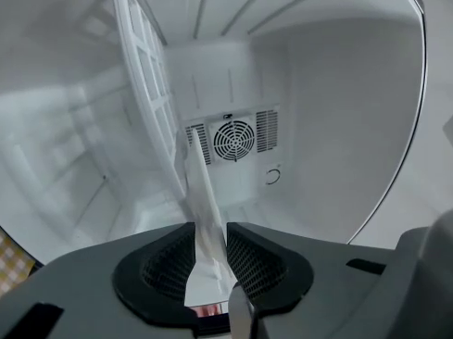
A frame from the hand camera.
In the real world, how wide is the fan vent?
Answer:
About 8.3 centimeters
